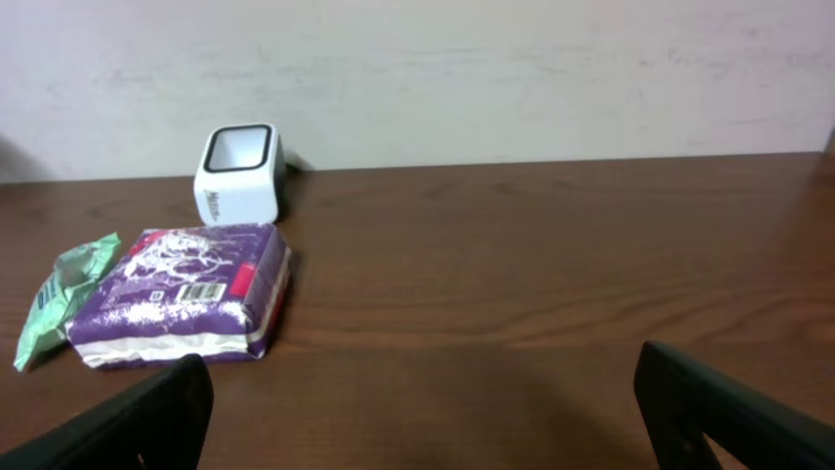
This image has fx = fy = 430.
claw tip to the mint-green packet seen at (85, 263) distance = 0.395 m.
gripper lateral delta to the purple packet seen at (187, 299) = 0.160 m left.
the purple packet seen at (187, 299) ahead of fingertips along the gripper's axis = 0.176 m.
